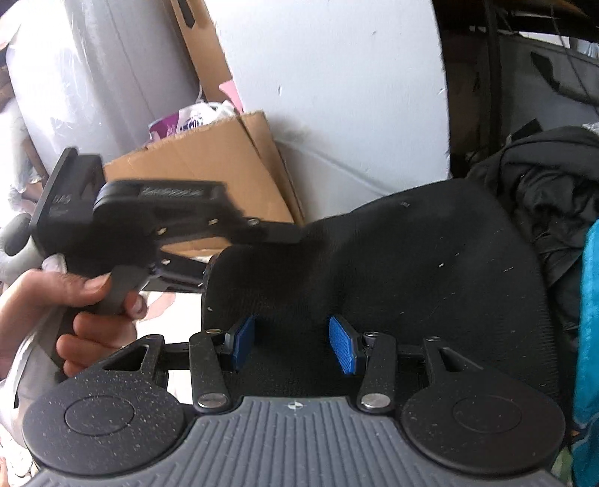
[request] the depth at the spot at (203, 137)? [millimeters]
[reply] 280 mm
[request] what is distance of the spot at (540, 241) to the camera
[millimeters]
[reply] 195 mm
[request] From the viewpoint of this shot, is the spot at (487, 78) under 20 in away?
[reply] yes
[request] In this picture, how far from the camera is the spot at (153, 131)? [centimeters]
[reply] 40.3 cm
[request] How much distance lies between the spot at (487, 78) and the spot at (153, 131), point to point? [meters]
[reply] 0.557 m
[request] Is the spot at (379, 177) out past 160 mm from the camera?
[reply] yes
